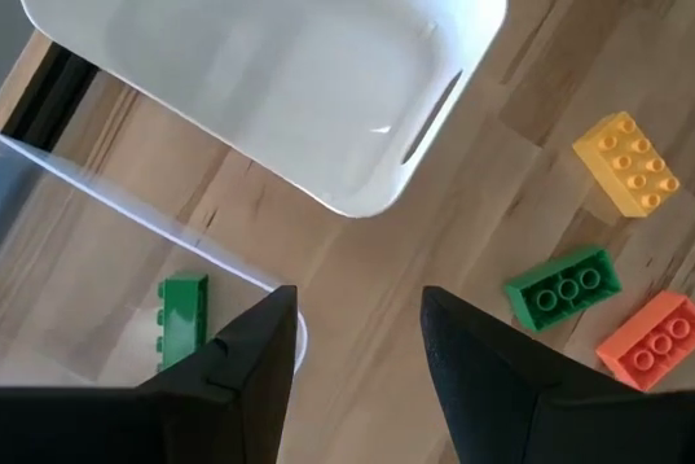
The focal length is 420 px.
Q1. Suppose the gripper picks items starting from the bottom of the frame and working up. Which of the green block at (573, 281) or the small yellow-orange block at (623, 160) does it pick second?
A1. the small yellow-orange block

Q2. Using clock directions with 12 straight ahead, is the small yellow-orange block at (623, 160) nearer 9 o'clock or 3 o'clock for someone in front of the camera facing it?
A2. 9 o'clock

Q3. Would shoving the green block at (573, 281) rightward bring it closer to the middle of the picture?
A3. no

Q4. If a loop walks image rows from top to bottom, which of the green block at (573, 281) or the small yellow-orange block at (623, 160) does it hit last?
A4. the green block

